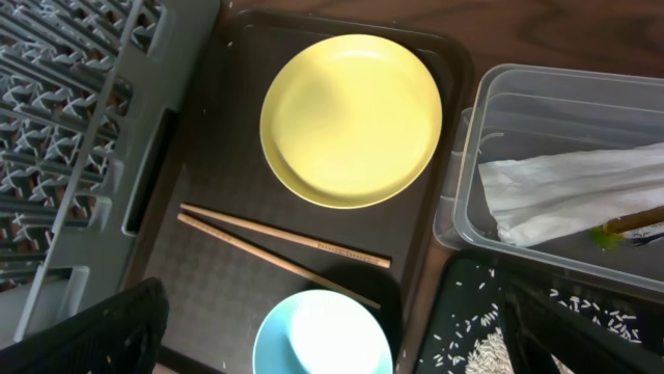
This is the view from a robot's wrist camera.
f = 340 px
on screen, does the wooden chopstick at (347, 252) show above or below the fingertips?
above

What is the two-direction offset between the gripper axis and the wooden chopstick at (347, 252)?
17 millimeters right, then 130 millimeters down

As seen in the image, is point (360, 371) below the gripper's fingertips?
yes

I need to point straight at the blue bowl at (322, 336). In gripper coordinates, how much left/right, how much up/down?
8 millimeters left, then 191 millimeters down

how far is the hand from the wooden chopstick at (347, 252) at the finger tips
roughly 246 millimeters

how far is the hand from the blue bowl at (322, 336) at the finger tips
roughly 249 millimeters

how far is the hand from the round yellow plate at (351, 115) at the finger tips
roughly 289 millimeters

